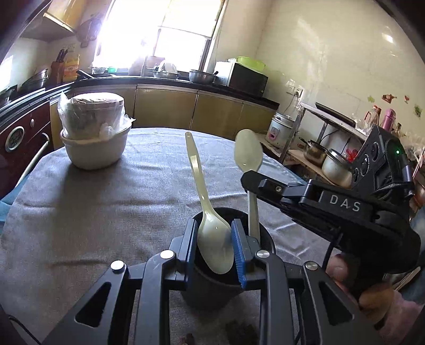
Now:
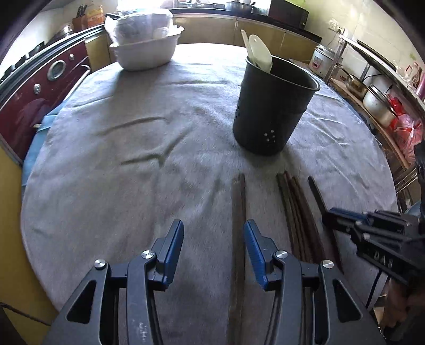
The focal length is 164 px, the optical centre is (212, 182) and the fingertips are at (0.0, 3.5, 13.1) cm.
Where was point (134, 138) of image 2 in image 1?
[80, 283]
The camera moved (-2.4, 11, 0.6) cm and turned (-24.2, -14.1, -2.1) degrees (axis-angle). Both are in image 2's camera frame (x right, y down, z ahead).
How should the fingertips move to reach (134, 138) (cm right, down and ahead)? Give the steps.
In image 1: (80, 283)
Lens distortion: too large to triangulate
Depth ≈ 18.8 cm
Right of the camera ≈ -10.0 cm
Down from the camera ≈ -5.6 cm
Offset = (right, down, depth) - fingertips = (-10.0, -5.6, 18.8) - (0.0, 3.5, 13.1) = (-10.0, -9.1, 5.7) cm
Between the fingers? no
